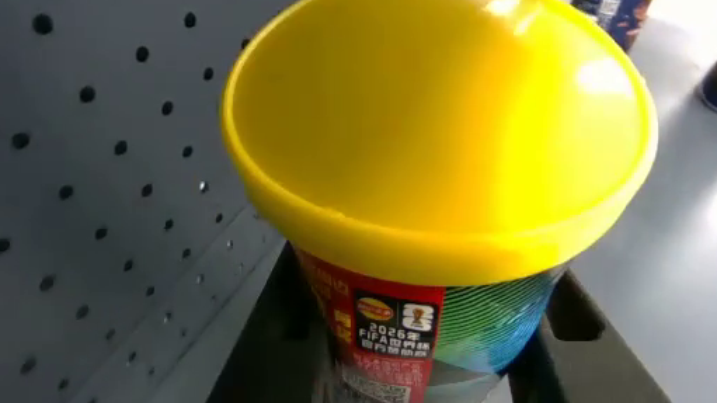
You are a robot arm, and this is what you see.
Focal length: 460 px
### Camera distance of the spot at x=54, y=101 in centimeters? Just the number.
17.2

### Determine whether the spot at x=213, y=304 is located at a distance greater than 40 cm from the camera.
no

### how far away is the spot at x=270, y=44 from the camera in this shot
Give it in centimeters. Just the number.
8.6

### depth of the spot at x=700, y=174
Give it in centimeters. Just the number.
34.9

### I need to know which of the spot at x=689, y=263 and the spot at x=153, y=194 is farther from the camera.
spot at x=689, y=263

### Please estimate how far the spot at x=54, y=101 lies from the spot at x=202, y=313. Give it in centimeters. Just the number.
16.0

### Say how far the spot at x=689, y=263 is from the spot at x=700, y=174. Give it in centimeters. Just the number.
9.2

